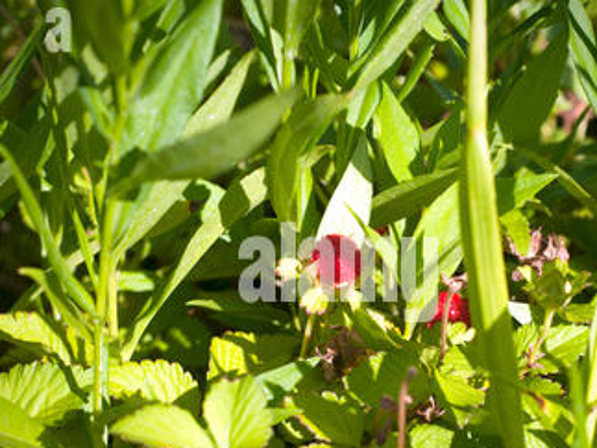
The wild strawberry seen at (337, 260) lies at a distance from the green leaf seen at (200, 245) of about 0.032m.
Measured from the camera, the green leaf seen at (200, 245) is 0.270m away.
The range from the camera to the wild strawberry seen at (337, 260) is 0.265m.
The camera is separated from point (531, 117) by 0.310m.
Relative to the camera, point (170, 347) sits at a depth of 0.305m.
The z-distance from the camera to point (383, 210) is 0.280m.
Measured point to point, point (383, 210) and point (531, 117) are 0.057m apart.
